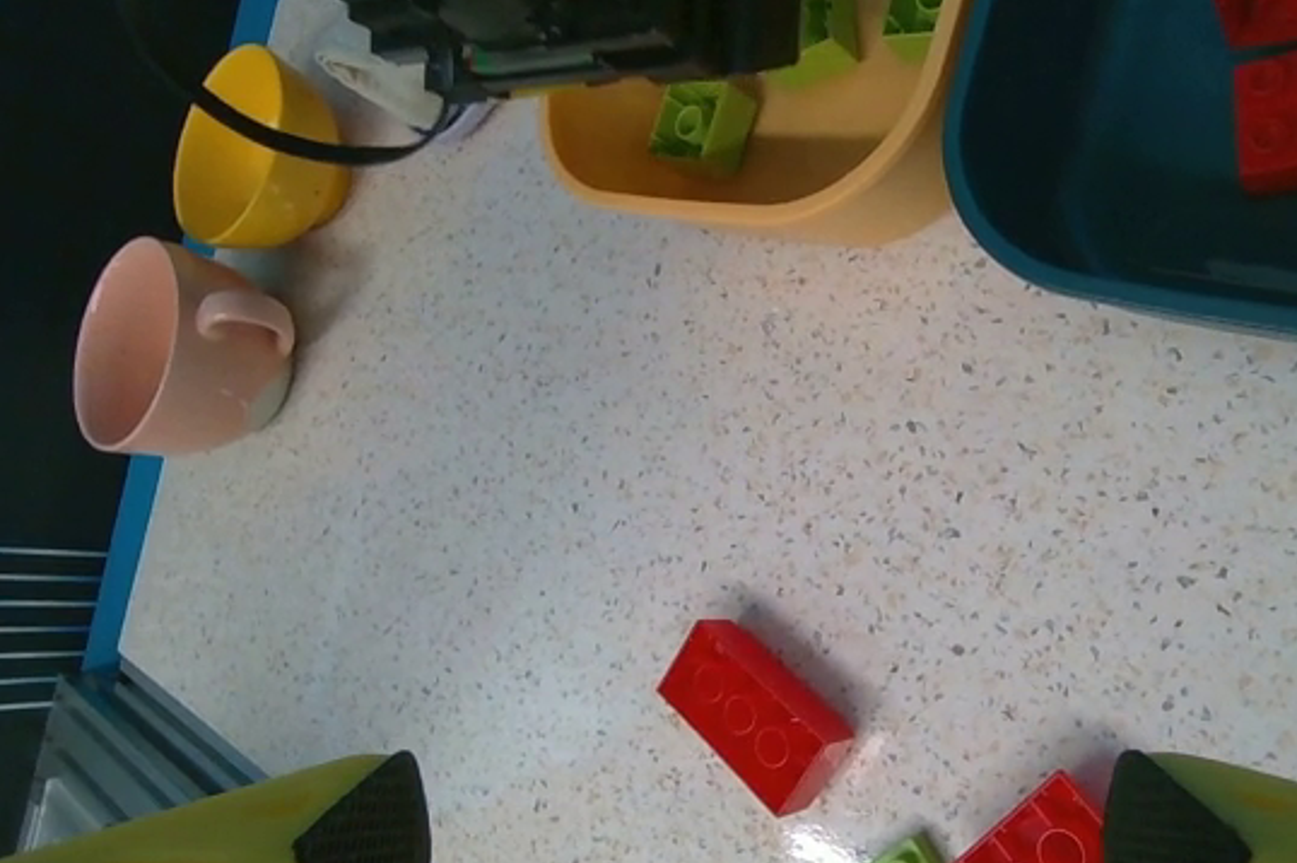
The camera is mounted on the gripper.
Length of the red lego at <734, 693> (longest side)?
around 67 millimetres
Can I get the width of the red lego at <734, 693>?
around 35 millimetres
